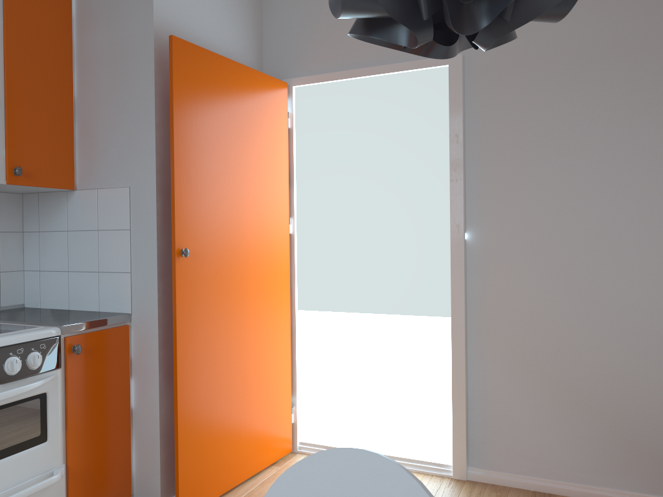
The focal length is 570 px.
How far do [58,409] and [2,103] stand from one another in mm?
1228

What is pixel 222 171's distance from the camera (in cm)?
264

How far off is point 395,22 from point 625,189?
2504mm

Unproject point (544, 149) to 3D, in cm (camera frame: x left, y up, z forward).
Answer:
(-106, 43, 263)

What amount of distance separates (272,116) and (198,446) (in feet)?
5.40

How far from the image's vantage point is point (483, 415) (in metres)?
2.76

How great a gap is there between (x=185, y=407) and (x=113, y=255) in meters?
0.73

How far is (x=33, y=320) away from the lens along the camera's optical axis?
2.32 meters

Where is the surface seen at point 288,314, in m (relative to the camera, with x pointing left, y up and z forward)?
(0.14, -0.39, 3.11)

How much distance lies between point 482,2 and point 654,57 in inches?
102

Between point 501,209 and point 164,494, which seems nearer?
point 164,494

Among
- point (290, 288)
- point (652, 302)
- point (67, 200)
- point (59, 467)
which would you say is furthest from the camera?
point (290, 288)

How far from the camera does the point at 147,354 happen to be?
246cm

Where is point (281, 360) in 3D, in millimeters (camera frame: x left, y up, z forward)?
(172, -632, 3056)

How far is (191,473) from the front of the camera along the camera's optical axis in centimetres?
245

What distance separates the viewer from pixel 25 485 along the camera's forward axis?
201cm

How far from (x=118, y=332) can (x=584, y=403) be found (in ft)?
6.80

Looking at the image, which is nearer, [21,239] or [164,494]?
[164,494]

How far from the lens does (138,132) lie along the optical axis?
8.09 feet

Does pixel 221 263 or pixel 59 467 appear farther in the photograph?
pixel 221 263

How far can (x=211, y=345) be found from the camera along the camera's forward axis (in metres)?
2.56

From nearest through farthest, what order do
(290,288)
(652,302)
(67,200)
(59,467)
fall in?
1. (59,467)
2. (652,302)
3. (67,200)
4. (290,288)

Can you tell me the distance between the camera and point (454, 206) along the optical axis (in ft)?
9.11
